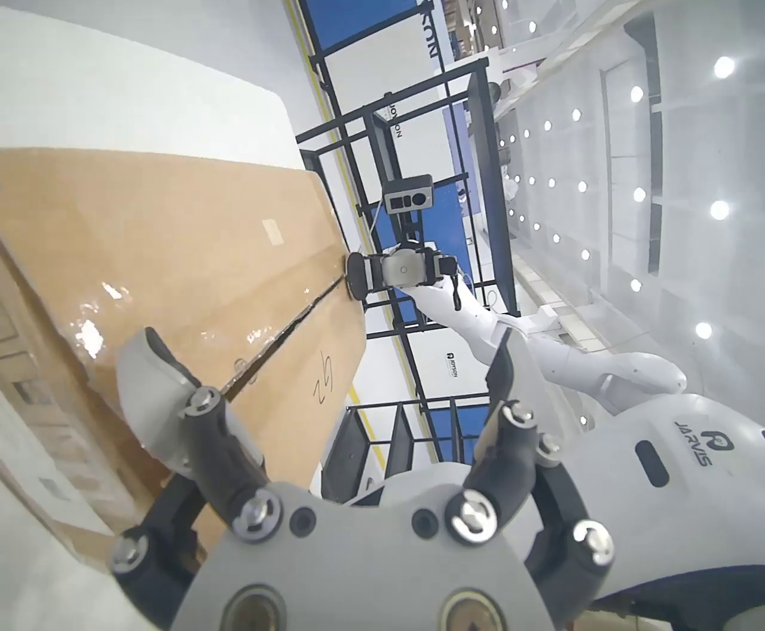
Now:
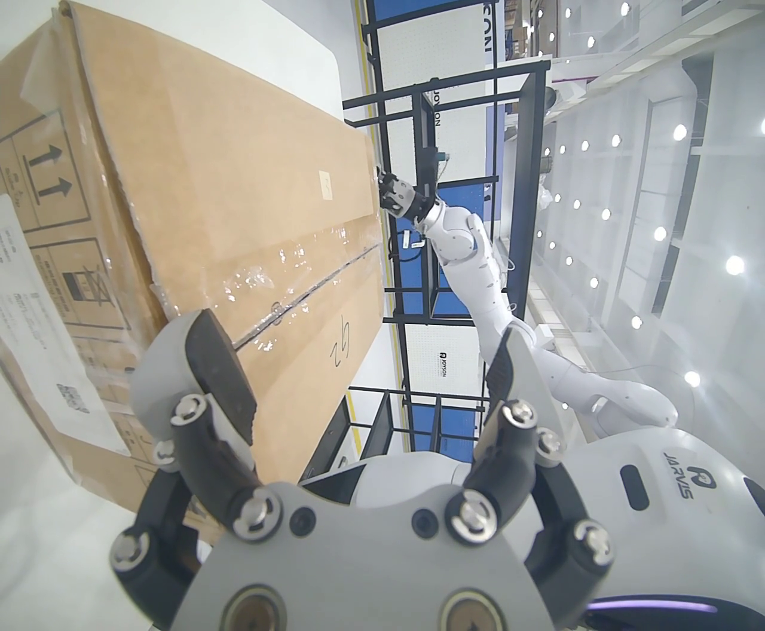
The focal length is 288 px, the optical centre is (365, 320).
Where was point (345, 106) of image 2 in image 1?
[301, 140]
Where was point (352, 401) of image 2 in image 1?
[368, 420]
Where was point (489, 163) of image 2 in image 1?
[456, 162]
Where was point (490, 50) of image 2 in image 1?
[436, 55]
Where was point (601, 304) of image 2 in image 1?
[597, 274]
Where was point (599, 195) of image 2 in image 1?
[571, 169]
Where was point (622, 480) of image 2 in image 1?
[638, 457]
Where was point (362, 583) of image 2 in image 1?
on the gripper
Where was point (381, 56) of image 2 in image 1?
[332, 82]
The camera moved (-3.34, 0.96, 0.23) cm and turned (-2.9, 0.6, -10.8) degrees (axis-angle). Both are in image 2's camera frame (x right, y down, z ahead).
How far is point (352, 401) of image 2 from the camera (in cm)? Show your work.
Same point in image 1: (368, 420)
Lens distortion: small
Without the rotation = (368, 420) rotated by (2.9, -0.6, 10.8) degrees = (348, 403)
Disparity in x = 348 - 352 = -4 px, too small to triangulate
Estimated depth ≈ 241.9 cm
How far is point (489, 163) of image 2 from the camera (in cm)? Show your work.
Same point in image 1: (456, 162)
Lens distortion: small
Without the rotation = (456, 162) rotated by (2.9, -0.6, 10.8) degrees = (485, 164)
Disparity in x = 485 - 489 = -4 px, too small to triangulate
Estimated depth ≈ 259.5 cm
